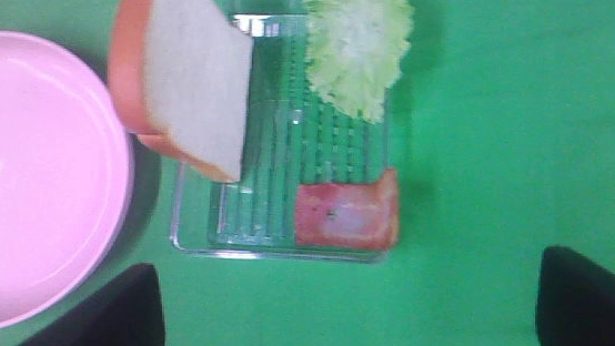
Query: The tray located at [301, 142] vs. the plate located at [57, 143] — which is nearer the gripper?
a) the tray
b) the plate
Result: a
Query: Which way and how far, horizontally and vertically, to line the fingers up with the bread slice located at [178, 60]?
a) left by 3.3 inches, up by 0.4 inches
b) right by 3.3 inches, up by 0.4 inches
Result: a
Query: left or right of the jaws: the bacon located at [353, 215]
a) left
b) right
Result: b
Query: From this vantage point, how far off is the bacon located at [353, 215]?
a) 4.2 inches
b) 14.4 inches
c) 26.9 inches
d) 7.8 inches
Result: b
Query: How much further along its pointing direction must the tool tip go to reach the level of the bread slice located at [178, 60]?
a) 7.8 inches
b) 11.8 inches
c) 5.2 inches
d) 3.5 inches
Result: a
